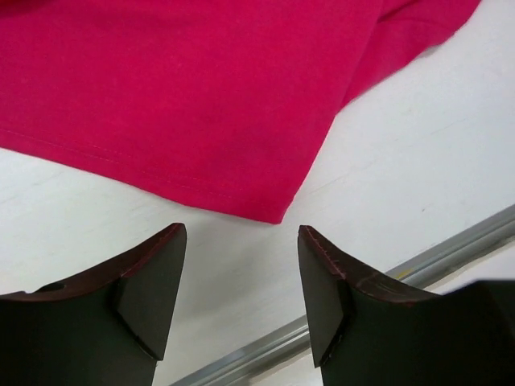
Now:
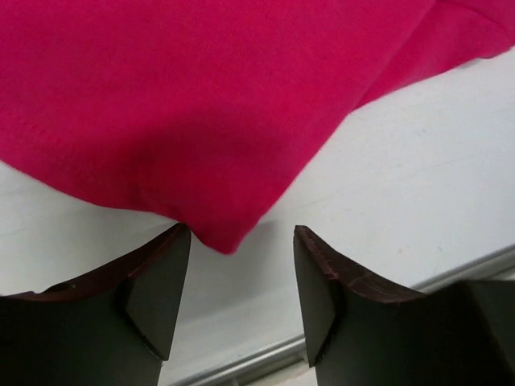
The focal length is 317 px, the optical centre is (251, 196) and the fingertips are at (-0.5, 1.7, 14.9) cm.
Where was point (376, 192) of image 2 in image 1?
[384, 164]
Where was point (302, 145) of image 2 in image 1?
[308, 140]
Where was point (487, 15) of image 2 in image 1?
[422, 19]
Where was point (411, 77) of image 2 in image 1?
[379, 76]
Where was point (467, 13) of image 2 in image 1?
[407, 21]
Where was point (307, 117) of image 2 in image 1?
[306, 121]
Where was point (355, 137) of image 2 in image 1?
[352, 126]
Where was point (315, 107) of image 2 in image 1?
[309, 113]
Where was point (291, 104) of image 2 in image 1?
[292, 115]
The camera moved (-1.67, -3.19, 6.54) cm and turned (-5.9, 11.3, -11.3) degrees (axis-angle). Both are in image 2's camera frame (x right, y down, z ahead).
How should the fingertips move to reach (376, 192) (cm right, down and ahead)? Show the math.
Same point in image 1: (384, 164)
Lens distortion: small
With the camera's turn undone = (384, 164) rotated by (5.9, -11.3, 11.3) degrees = (323, 153)
Disparity in x = 323 - 376 = -53 px
Pixels from centre = 323 - 251 = 72 px
Depth = (focal length * move right - pixels from centre * move ahead) / disparity = (317 * (-1.67) - 72 * 6.54) / (-53) = (-529.39 - 470.88) / (-53) = -1000.27 / (-53) = 18.9 cm
Right of the camera = (x - centre x) * depth / focal length = (376 - 251) * 18.9 / 317 = 7.5 cm
Down from the camera = (y - centre y) * depth / focal length = (192 - 196) * 18.9 / 317 = -0.2 cm
Offset = (right, down, depth) - fingertips = (7.5, -0.2, 18.9) - (-0.5, 1.7, 14.9) = (8.0, -1.9, 4.0) cm
Between the fingers? no
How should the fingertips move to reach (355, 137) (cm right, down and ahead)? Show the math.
Same point in image 1: (352, 126)
Lens distortion: small
With the camera's turn undone = (352, 126) rotated by (5.9, -11.3, 11.3) degrees = (303, 110)
Disparity in x = 303 - 355 = -52 px
Pixels from centre = 303 - 251 = 52 px
Depth = (focal length * move right - pixels from centre * move ahead) / disparity = (317 * (-1.67) - 52 * 6.54) / (-52) = (-529.39 - 340.08) / (-52) = -869.47 / (-52) = 16.7 cm
Right of the camera = (x - centre x) * depth / focal length = (355 - 251) * 16.7 / 317 = 5.5 cm
Down from the camera = (y - centre y) * depth / focal length = (137 - 196) * 16.7 / 317 = -3.1 cm
Offset = (right, down, depth) - fingertips = (5.5, -3.1, 16.7) - (-0.5, 1.7, 14.9) = (6.0, -4.8, 1.8) cm
Between the fingers? no
